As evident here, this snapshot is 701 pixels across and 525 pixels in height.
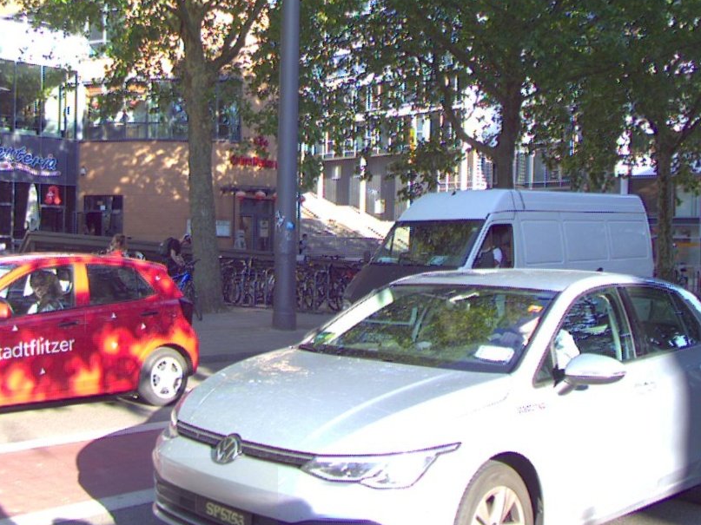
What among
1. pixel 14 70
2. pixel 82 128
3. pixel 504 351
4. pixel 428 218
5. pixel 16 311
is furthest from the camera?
pixel 82 128

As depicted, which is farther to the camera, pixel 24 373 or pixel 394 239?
pixel 394 239

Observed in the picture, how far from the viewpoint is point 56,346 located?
748 centimetres

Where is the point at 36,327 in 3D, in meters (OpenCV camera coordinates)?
(-2.78, 0.56, 7.32)

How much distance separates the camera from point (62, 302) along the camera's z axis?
786 cm

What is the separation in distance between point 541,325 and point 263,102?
1443 centimetres

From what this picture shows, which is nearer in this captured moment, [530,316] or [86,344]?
[530,316]

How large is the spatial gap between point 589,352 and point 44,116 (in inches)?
1782

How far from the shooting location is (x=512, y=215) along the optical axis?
1274 cm

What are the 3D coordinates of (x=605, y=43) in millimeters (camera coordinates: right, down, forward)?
(6654, -5628, 24485)

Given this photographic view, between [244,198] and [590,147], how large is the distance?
20.3m

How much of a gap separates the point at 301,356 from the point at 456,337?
141 cm

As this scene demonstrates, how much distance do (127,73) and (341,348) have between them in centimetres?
2336

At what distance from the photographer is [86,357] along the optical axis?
7.72m

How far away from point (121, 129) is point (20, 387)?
3893 centimetres

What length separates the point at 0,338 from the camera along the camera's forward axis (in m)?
7.06

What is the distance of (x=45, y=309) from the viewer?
295 inches

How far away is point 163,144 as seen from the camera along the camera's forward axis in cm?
4398

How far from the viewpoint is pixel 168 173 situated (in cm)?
4403

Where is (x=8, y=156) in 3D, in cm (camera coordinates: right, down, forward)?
(-1738, -520, 4163)

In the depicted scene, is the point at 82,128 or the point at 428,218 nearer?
the point at 428,218

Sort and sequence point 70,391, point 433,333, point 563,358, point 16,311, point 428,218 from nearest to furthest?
1. point 563,358
2. point 433,333
3. point 16,311
4. point 70,391
5. point 428,218

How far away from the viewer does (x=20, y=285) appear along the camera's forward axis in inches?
287
